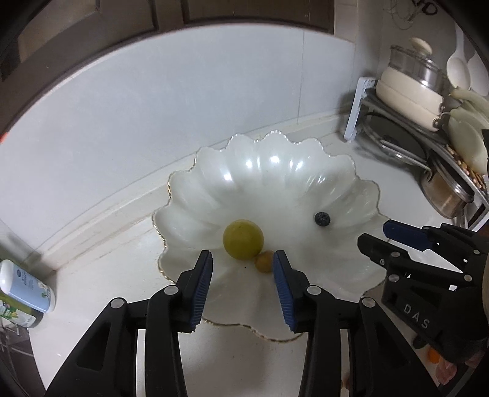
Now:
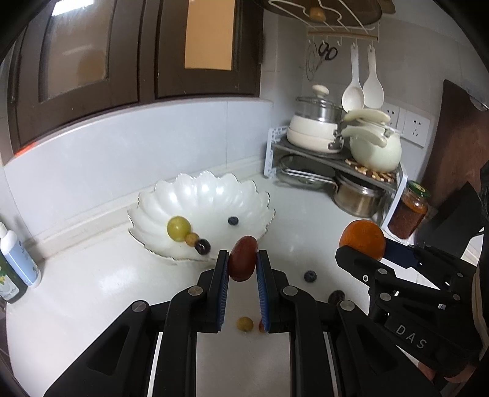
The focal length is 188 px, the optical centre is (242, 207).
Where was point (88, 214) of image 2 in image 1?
[96, 211]
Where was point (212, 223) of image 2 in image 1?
[289, 219]
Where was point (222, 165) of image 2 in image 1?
[292, 120]
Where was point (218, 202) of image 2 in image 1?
[295, 182]
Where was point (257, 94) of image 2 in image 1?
[332, 30]
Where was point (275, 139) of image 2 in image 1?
[364, 94]
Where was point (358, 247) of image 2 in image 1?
moved
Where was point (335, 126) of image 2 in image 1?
[440, 98]
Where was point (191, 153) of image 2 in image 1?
[251, 102]
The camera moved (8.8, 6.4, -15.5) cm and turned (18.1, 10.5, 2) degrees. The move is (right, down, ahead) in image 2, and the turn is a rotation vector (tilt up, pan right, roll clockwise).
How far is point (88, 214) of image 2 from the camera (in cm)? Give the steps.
Same point in image 1: (96, 211)
Lens distortion: too large to triangulate
Estimated depth ≈ 33.0 cm
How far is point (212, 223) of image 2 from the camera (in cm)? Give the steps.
Same point in image 1: (289, 219)
Lens distortion: small
With the camera's turn undone = (289, 219) rotated by (-18.1, -10.5, -2) degrees = (257, 280)
Parallax in y = 280 - 223 = 57 px
Pixels from centre = 280 - 207 = 73 px
Depth = (focal length · move down - pixels from centre · move ahead) / parallax = (188 · 6.4 - 73 · (-15.5)) / 57 = (1203.2 - (-1131.5)) / 57 = 2334.7 / 57 = 41.0 cm
